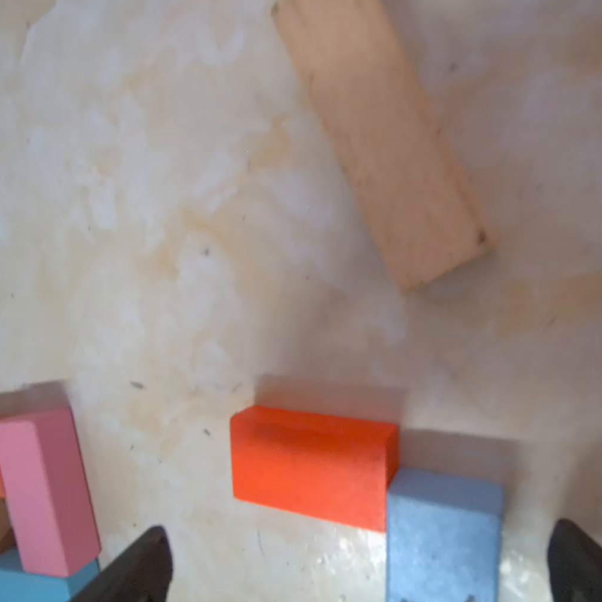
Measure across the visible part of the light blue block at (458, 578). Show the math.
Real span: about 2.8 cm
Edges: (387, 578), (497, 579)
Span in pixels = sqrt((497 - 387)^2 + (579 - 578)^2) = 110 px
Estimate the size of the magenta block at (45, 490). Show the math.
Real span: about 6.2 cm
Edges: (29, 414), (65, 577)
Span in pixels = sqrt((65 - 29)^2 + (577 - 414)^2) = 167 px
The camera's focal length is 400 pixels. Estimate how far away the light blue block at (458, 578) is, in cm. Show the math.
Depth = focal length * real span / span in pixels = 400 * 2.8 / 110 = 10.2 cm
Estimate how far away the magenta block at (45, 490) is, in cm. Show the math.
Depth = focal length * real span / span in pixels = 400 * 6.2 / 167 = 14.9 cm
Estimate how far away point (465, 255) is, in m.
0.090
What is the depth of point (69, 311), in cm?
16.0
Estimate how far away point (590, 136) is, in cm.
9.1
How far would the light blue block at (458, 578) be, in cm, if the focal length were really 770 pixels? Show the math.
Depth = focal length * real span / span in pixels = 770 * 2.8 / 110 = 19.6 cm
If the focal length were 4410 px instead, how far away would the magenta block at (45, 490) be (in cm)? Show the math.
Depth = focal length * real span / span in pixels = 4410 * 6.2 / 167 = 163.7 cm
